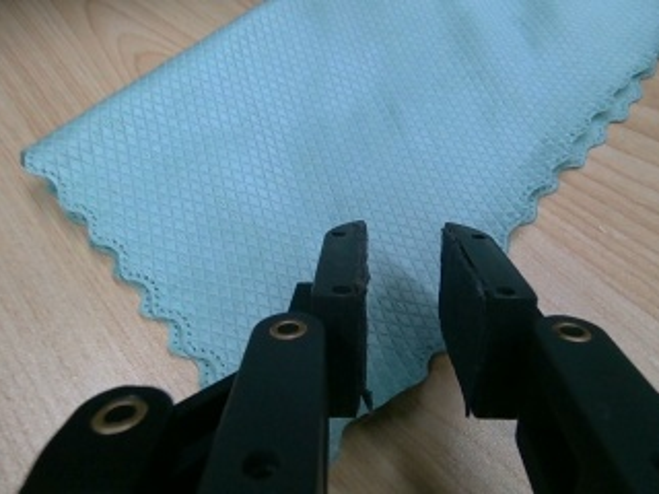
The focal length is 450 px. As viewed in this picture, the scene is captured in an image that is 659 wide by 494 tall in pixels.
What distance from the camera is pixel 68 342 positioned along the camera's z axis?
0.116m

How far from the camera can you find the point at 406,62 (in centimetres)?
16.0

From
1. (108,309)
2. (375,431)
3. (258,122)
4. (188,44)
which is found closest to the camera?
(375,431)

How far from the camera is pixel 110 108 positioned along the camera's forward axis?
0.148 metres

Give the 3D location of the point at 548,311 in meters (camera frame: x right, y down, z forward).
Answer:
(0.056, 0.017, 0.109)

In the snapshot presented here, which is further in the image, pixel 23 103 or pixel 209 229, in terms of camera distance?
pixel 23 103

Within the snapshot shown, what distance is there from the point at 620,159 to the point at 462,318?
0.095 metres

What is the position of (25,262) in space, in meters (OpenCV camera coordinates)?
(-0.082, 0.004, 0.128)

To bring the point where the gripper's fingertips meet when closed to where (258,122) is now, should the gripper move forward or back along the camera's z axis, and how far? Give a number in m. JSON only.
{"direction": "forward", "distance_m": 0.035}

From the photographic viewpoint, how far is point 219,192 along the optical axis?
135 millimetres

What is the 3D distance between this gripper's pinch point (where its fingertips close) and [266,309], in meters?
0.035

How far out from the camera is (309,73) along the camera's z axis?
156mm

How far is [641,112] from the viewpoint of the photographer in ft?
0.466

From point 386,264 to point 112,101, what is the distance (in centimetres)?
10.7

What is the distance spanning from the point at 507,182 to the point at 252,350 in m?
0.097

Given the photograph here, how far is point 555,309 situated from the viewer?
0.359ft

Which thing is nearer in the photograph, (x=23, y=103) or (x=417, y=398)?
(x=417, y=398)

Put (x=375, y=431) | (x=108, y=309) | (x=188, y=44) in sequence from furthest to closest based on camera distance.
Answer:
(x=188, y=44) → (x=108, y=309) → (x=375, y=431)

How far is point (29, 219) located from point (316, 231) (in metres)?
0.083

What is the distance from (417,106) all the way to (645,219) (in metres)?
0.078

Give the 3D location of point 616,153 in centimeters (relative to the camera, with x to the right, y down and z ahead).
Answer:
(9.1, -3.0, 13.4)

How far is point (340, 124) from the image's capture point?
14.6 cm

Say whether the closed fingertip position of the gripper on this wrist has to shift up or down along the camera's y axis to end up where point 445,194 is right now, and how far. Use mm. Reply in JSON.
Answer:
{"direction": "up", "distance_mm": 22}

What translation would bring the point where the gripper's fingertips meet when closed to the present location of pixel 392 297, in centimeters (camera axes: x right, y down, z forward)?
(-0.4, 0.5, -1.1)

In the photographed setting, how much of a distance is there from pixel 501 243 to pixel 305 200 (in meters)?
0.057

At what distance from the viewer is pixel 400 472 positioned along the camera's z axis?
0.094 metres

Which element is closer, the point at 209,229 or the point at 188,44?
the point at 209,229
